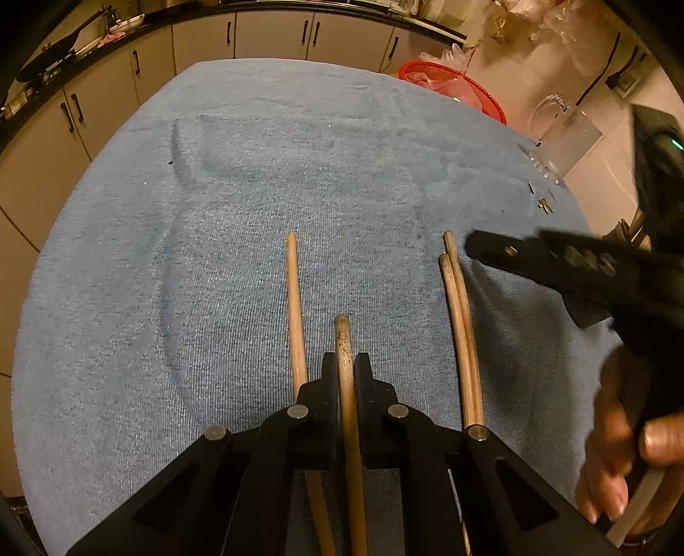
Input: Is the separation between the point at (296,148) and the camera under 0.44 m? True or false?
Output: True
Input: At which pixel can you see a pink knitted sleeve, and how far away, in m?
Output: Pink knitted sleeve not found
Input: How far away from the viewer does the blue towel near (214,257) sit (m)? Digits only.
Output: 0.131
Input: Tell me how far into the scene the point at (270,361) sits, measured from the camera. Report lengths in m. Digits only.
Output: 0.117
